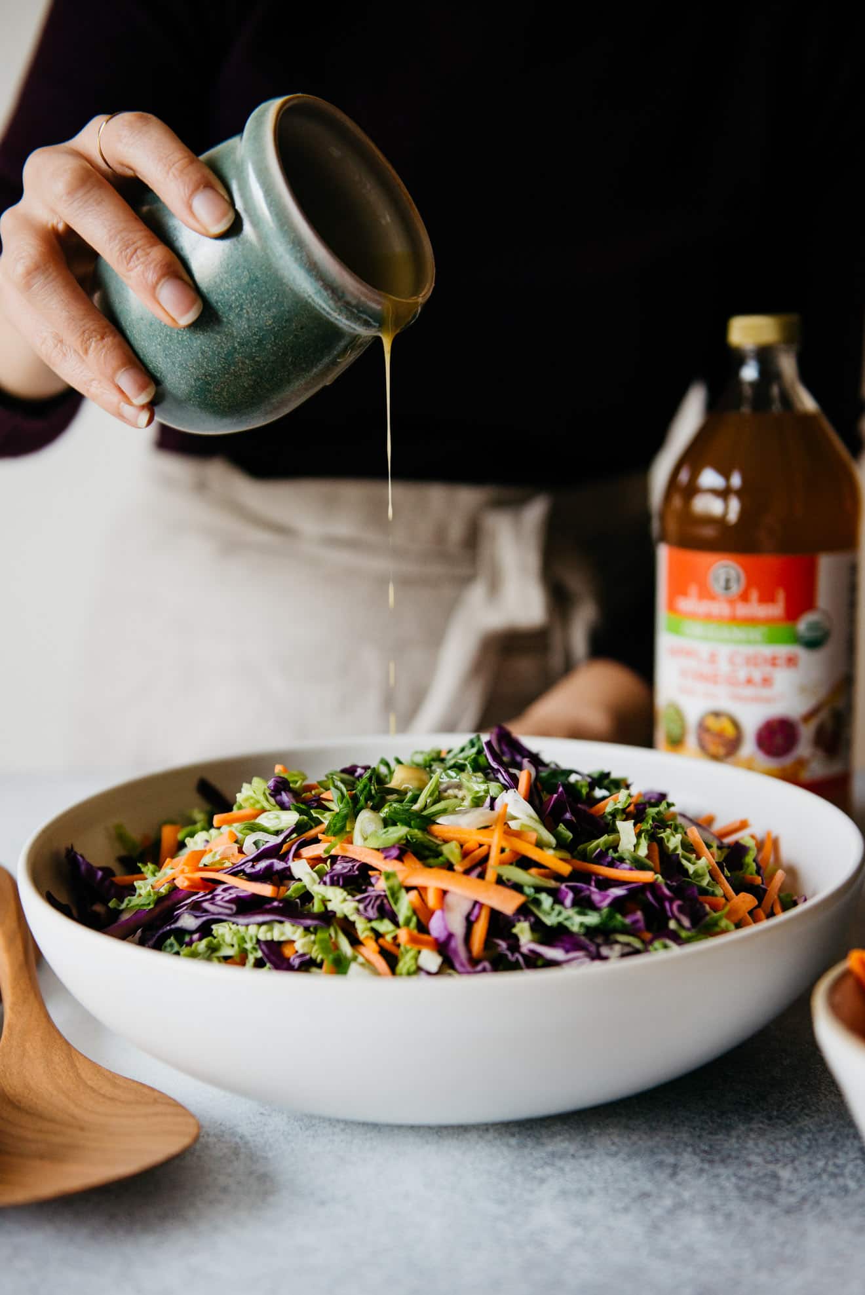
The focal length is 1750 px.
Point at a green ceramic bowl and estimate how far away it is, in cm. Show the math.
Location: (280, 271)
Opposite edges: (171, 424), (371, 141)
Apparent size = √((371 - 171)² + (424 - 141)²) = 347 px
Real size ≈ 11.2 cm
Depth = focal length × real size / apparent size = 1750 × 11.2 / 347 = 56.5 cm
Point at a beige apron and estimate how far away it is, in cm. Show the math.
Location: (320, 617)
Opposite edges: (76, 653), (626, 560)
Apparent size = √((626 - 76)² + (653 - 560)²) = 558 px
Real size ≈ 31.7 cm
Depth = focal length × real size / apparent size = 1750 × 31.7 / 558 = 99.4 cm
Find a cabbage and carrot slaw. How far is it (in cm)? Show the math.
Location: (432, 872)
Opposite edges: (54, 898), (778, 861)
Apparent size = √((778 - 54)² + (898 - 861)²) = 725 px
Real size ≈ 21.6 cm
Depth = focal length × real size / apparent size = 1750 × 21.6 / 725 = 52.1 cm
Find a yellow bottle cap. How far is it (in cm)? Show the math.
Location: (763, 331)
Opposite edges: (727, 331), (799, 329)
Apparent size = √((799 - 727)² + (331 - 329)²) = 72 px
Real size ≈ 2.8 cm
Depth = focal length × real size / apparent size = 1750 × 2.8 / 72 = 68.1 cm
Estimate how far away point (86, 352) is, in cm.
58.6
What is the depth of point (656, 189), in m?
0.984
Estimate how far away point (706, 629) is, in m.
0.680
